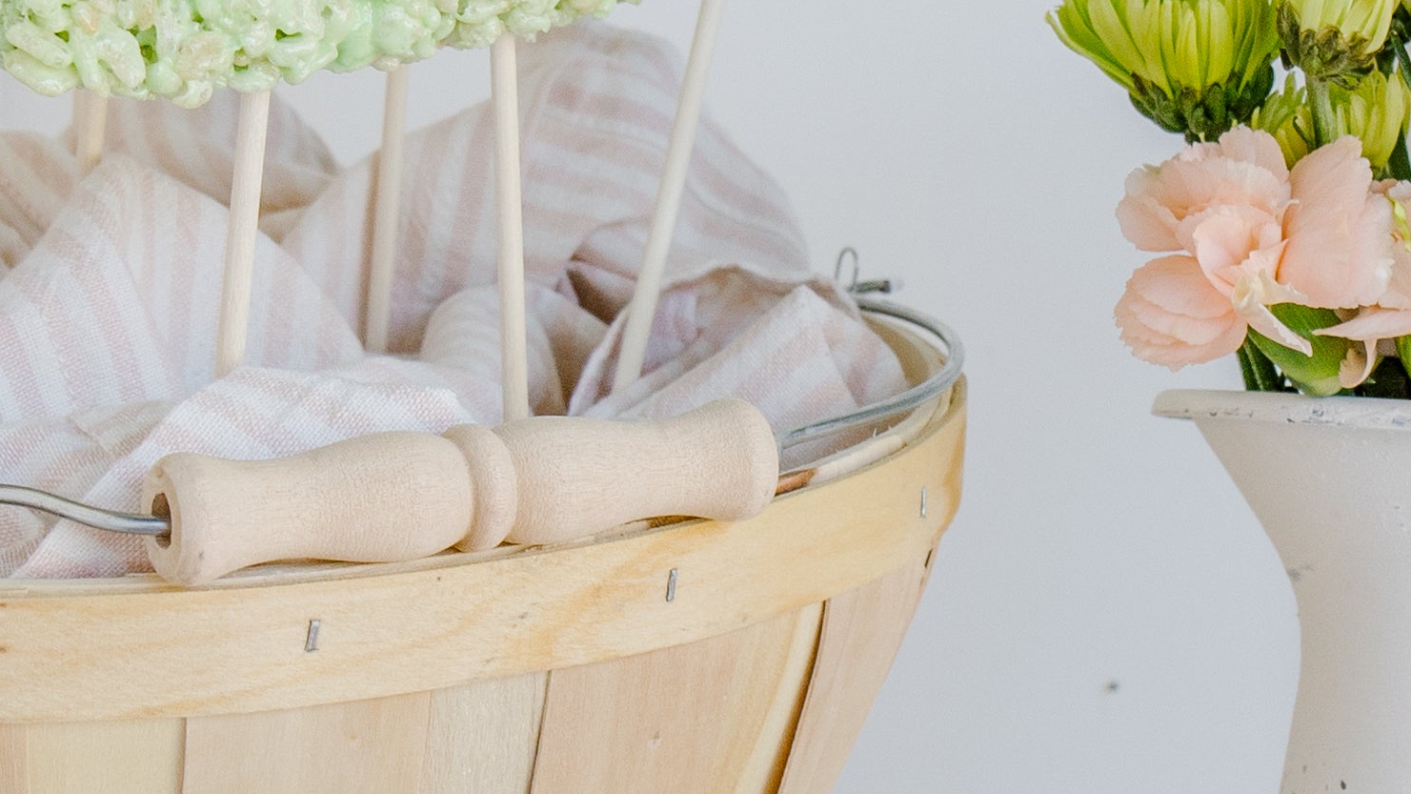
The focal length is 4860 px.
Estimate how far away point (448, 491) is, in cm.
86.2
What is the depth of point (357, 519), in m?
0.855
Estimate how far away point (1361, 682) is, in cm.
97.1
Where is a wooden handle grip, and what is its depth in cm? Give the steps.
Location: (459, 490)
Endpoints: (169, 518), (777, 454)
Size in the image = √((777 - 169)² + (518 - 454)²) = 611 px
True size ≈ 10.9 cm
Distance = focal length × true size / size in the image = 4860 × 10.9 / 611 = 86.7 cm
